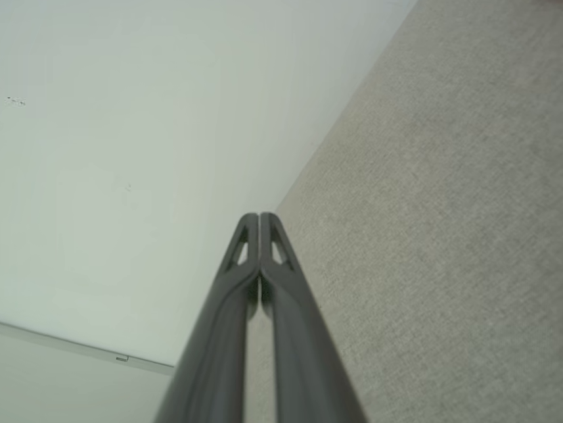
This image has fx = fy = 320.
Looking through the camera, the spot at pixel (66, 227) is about 72.0 centimetres away.
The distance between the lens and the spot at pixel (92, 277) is 81.7 centimetres.
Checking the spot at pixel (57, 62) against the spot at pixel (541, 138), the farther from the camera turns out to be the spot at pixel (57, 62).
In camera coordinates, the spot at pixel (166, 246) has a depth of 77.1 centimetres.
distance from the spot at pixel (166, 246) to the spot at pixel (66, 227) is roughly 23.9 centimetres
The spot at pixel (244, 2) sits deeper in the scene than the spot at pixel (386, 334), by 29.0 centimetres.
